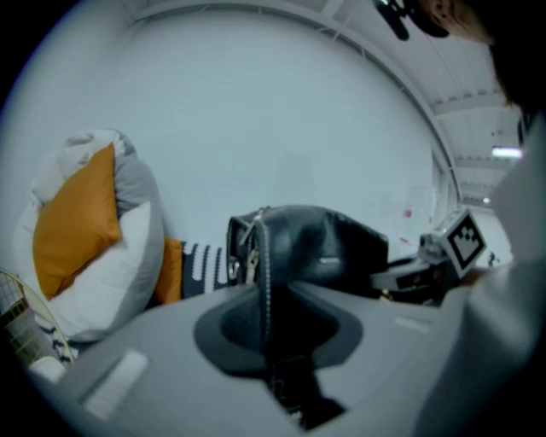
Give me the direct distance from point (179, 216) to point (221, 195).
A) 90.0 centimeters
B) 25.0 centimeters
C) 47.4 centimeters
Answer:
B)
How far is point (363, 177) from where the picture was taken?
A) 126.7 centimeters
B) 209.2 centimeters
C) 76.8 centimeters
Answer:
C)
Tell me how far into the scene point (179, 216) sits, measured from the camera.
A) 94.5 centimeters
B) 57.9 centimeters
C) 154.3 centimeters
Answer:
B)
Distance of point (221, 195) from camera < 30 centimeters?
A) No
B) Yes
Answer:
A)
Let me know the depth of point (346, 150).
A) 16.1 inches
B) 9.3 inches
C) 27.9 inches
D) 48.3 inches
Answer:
C)
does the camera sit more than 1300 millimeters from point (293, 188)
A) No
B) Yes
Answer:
A)
